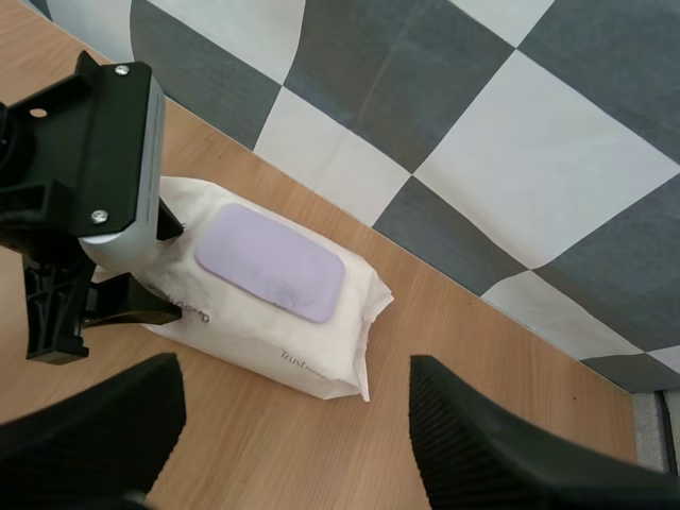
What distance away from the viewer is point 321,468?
12.93 inches

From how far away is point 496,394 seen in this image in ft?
1.428

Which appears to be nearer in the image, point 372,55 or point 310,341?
point 310,341

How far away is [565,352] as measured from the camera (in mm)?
509

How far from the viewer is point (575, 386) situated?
48.9cm

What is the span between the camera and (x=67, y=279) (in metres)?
0.212

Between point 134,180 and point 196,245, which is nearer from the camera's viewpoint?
point 134,180

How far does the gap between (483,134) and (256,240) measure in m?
0.208

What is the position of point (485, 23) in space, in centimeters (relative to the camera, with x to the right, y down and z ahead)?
(10.1, -16.7, 28.9)

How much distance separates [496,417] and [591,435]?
48.7 centimetres

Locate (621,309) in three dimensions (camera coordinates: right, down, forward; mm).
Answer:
(282, 51, 413)

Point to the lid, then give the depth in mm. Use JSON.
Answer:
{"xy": [272, 262], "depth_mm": 309}

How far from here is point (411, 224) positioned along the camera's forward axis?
463mm

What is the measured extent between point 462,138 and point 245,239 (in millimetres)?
203

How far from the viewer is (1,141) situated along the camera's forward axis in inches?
7.12

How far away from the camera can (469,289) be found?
0.493 m

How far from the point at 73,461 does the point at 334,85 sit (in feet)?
1.210

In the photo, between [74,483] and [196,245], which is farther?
[196,245]
